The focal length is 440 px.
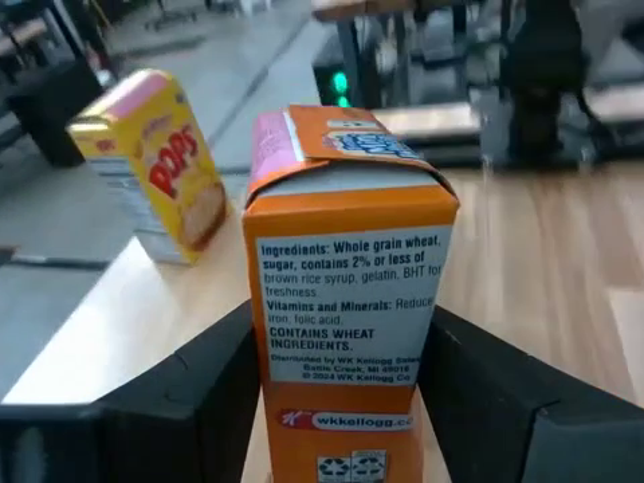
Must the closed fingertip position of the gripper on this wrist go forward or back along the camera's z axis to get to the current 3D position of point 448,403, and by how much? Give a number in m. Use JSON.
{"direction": "back", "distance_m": 0.024}

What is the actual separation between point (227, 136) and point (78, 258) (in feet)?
3.976

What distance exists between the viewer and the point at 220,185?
0.355 m

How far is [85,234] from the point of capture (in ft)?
7.740

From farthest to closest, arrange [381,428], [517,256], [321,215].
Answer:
[517,256]
[381,428]
[321,215]

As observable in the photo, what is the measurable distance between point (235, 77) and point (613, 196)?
3.600m

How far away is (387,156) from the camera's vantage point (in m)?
0.086

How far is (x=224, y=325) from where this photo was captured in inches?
3.44

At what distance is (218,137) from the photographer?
2.892 meters

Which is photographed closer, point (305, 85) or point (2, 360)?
point (2, 360)

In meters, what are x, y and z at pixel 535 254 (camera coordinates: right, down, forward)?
(0.221, 0.013, 0.458)

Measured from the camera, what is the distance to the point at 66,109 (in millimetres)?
2885

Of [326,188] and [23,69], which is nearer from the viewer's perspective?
[326,188]

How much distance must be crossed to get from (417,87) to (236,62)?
228.9cm

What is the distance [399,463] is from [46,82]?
11.164ft

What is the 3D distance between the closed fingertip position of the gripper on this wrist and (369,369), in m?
0.021

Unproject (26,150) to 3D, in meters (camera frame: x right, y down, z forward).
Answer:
(-2.414, -0.739, 3.419)

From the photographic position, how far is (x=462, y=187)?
1.854 ft

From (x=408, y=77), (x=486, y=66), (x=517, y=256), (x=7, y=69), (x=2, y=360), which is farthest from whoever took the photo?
(x=7, y=69)

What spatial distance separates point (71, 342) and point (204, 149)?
0.558 ft

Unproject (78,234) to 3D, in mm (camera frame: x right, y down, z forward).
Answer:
(-1369, -41, 2374)

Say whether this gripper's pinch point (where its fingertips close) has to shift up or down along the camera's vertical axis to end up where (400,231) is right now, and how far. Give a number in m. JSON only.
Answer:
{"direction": "up", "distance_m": 0.022}

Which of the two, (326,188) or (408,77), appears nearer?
(326,188)

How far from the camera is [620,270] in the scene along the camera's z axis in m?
0.420

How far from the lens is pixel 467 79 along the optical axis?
2138mm

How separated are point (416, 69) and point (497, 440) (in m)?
2.540

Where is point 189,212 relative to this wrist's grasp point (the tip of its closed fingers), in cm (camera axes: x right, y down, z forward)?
(-10.4, -4.2, 21.2)
